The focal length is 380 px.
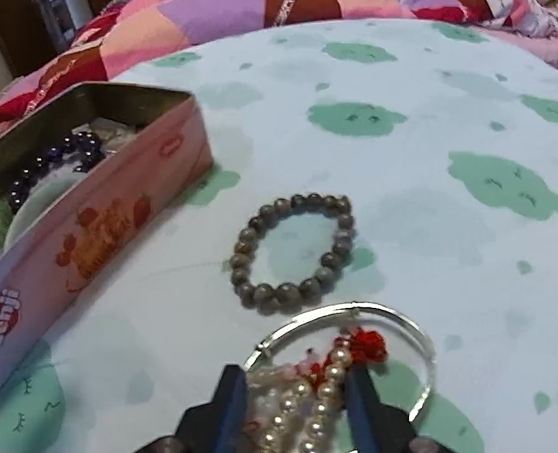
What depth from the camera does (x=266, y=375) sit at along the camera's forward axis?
0.399 feet

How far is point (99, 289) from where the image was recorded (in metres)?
0.17

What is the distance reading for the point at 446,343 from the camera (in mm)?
124

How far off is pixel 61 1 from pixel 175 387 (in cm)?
500.1

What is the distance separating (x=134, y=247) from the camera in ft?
0.60

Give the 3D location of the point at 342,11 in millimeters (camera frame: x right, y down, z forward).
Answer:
(143, -514, 773)

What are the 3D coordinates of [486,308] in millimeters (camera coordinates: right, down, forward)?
(83, 30, 131)

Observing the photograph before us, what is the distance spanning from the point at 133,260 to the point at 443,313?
14.5cm

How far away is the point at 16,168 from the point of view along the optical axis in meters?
0.24

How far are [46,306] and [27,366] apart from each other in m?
0.03

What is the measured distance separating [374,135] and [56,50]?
14.113ft

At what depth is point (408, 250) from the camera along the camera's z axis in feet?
0.52

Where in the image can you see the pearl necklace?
(303, 446)

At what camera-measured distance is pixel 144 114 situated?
0.25 m

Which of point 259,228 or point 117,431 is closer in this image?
point 117,431

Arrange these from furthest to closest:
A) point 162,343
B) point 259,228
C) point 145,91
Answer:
point 145,91
point 259,228
point 162,343

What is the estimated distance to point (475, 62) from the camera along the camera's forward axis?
28.0 cm

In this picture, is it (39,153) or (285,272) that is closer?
(285,272)
